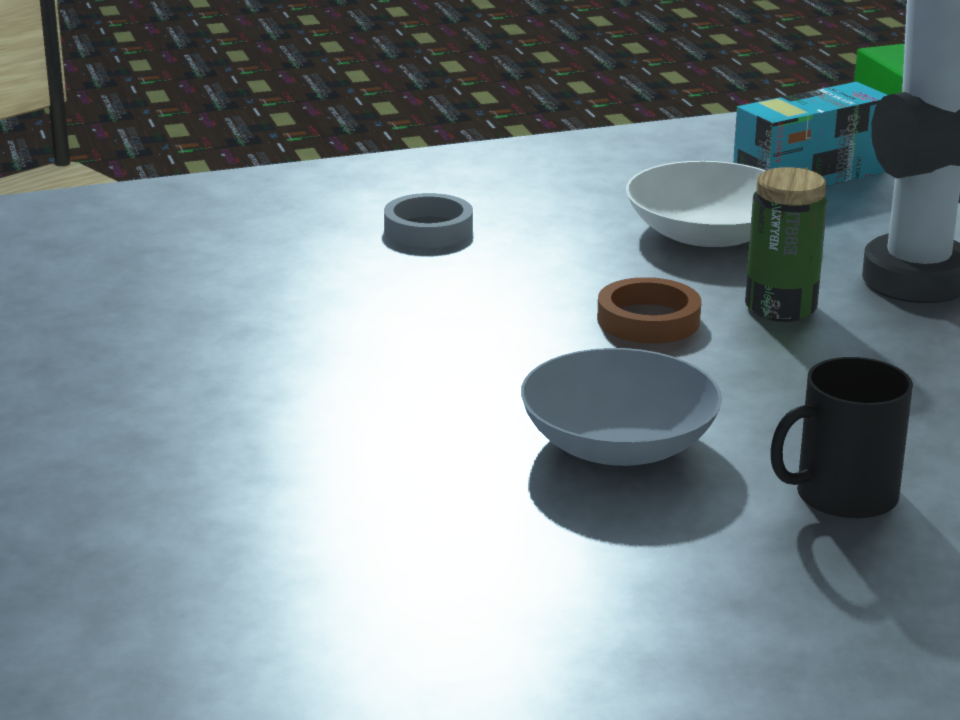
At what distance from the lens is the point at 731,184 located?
214.0cm

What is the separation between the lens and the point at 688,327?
6.079 feet

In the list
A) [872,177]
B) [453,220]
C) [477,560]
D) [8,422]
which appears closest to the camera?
[477,560]

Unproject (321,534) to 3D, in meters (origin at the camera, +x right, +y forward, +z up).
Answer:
(-0.127, 1.535, -0.140)

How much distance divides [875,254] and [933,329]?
115 millimetres

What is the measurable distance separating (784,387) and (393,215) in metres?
0.51

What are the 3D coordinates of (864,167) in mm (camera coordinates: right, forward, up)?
(447, 2229, 224)

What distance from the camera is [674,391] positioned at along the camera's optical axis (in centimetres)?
170.4

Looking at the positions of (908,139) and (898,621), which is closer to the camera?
(898,621)

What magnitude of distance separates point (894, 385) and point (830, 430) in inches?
3.18

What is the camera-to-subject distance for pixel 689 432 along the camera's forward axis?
62.57 inches

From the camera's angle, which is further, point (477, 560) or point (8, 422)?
point (8, 422)

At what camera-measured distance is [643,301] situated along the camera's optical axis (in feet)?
6.31

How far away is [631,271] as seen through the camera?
6.545ft

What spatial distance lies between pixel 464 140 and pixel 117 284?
299.8 centimetres

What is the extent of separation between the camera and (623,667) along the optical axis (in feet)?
4.52

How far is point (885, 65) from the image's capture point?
3652 mm
